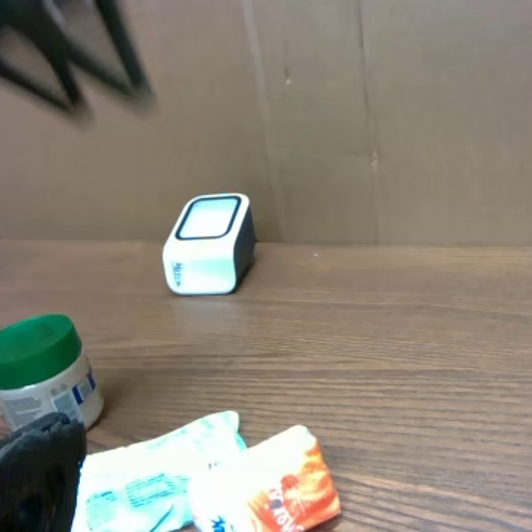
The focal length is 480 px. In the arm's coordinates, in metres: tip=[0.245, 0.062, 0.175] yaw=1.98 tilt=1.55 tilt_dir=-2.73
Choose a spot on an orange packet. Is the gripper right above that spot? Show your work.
Orange packet: at (266, 492)
Spot straight below the gripper: below the picture
Offset right in the picture ~ -0.053 m
Offset up in the picture ~ 0.117 m
Picture right, in the arm's axes = (cos(yaw), sin(yaw)) = (cos(1.98), sin(1.98)) = (-0.398, 0.917)
Picture up, in the arm's axes = (-sin(yaw), cos(yaw)) = (-0.917, -0.398)
Move = offset right * picture right + offset up * picture up = -0.053 * (-0.398, 0.917) + 0.117 * (-0.917, -0.398) = (-0.086, -0.095) m
Goal = tip + move = (0.245, 0.062) + (-0.086, -0.095) = (0.159, -0.033) m
Distance to move = sqrt((-0.086)**2 + (-0.095)**2) = 0.128 m
Lined up (within 0.02 m)? 0.128 >= 0.02, so no
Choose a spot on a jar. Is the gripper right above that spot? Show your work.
Jar: at (33, 361)
Spot straight below the gripper: below the picture
Offset right in the picture ~ -0.224 m
Offset up in the picture ~ 0.204 m
Picture right, in the arm's axes = (cos(yaw), sin(yaw)) = (cos(1.98), sin(1.98)) = (-0.398, 0.917)
Picture up, in the arm's axes = (-sin(yaw), cos(yaw)) = (-0.917, -0.398)
Move = offset right * picture right + offset up * picture up = -0.224 * (-0.398, 0.917) + 0.204 * (-0.917, -0.398) = (-0.098, -0.287) m
Goal = tip + move = (0.245, 0.062) + (-0.098, -0.287) = (0.147, -0.225) m
Distance to move = sqrt((-0.098)**2 + (-0.287)**2) = 0.303 m
Lined up (within 0.02 m)? 0.303 >= 0.02, so no
